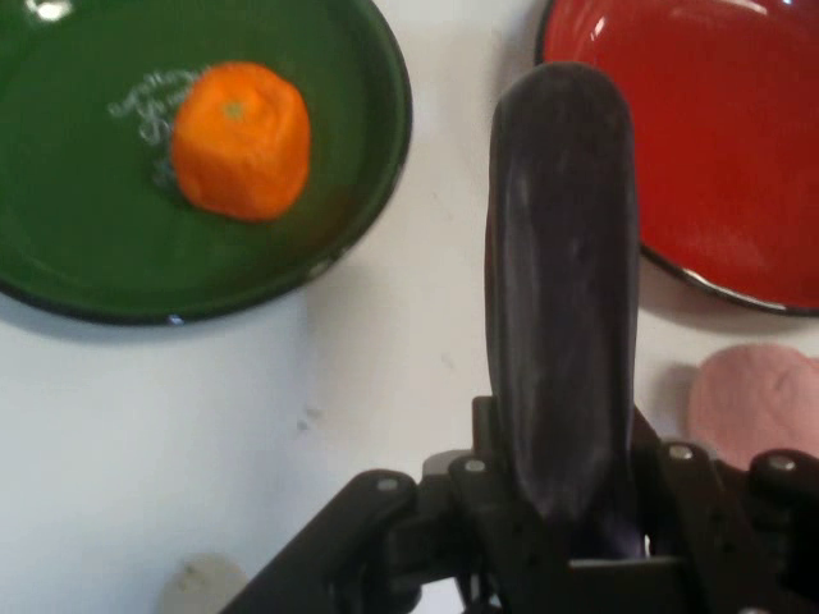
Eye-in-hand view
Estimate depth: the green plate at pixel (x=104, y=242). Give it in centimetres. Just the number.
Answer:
34.6
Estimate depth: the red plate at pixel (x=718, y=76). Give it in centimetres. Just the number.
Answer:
43.4
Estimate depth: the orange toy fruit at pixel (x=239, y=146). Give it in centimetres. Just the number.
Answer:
32.5
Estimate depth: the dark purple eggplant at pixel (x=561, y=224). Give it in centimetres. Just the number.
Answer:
14.8
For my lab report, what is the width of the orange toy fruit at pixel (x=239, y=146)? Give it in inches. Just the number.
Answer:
2.4
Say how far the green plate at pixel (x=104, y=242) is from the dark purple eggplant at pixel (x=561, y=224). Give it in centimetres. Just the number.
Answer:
25.8
